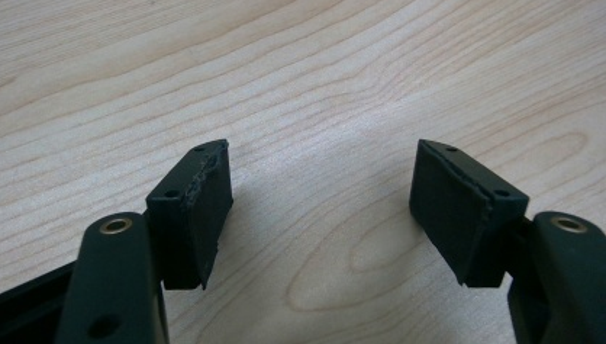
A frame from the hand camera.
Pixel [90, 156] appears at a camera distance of 112mm.
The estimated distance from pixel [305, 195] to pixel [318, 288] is 30mm.
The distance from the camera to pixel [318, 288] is 94mm.
